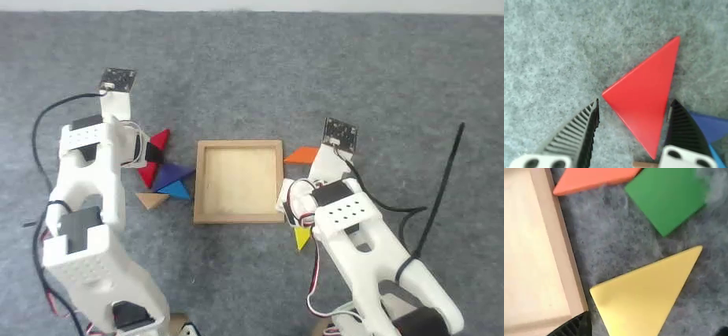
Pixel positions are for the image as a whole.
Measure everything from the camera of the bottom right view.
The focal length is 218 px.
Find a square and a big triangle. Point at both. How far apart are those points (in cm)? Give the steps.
Square: pixel (666, 197), depth ~ 11.7 cm
Big triangle: pixel (642, 308), depth ~ 13.2 cm
Gap in the image plane ~ 6.2 cm
Depth gap = 13.2 - 11.7 = 1.5 cm
Straight-line distance = sqrt(gap in the image plane**2 + depth gap**2) = sqrt(6.2**2 + 1.5**2) = 6.4 cm
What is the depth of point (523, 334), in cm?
15.6
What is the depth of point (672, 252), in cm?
13.0
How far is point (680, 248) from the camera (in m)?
0.129
